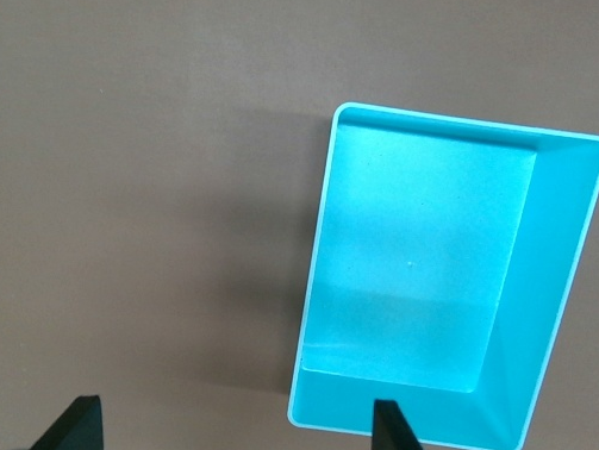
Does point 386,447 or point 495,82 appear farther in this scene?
point 495,82

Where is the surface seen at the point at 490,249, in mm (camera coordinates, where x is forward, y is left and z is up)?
(536, -216, -28)

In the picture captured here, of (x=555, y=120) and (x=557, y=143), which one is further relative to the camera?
(x=555, y=120)

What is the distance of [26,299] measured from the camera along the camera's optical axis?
1.753 feet

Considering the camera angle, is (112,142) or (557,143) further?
(112,142)

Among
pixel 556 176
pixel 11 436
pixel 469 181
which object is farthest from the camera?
pixel 11 436

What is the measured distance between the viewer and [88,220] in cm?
51.8

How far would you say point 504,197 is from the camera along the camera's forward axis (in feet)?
1.723

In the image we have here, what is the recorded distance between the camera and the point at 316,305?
0.545 m

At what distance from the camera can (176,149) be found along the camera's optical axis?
1.659 ft

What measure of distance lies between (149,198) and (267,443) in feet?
1.121

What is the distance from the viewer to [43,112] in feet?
1.624

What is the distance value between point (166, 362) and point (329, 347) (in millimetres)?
201

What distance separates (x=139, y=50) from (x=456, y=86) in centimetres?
33.7

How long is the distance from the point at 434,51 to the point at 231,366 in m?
0.422

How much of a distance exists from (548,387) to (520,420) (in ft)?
0.404

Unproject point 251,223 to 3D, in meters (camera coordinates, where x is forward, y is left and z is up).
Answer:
(0.523, 0.055, 0.002)

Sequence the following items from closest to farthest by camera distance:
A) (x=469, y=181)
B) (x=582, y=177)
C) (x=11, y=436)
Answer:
1. (x=582, y=177)
2. (x=469, y=181)
3. (x=11, y=436)

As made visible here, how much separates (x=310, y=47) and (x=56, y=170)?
12.29 inches

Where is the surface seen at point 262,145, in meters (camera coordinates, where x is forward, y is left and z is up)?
(0.507, 0.041, 0.086)

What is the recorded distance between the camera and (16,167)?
0.505 metres

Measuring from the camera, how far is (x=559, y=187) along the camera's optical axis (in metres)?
0.476

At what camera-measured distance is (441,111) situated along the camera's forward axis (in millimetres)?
505
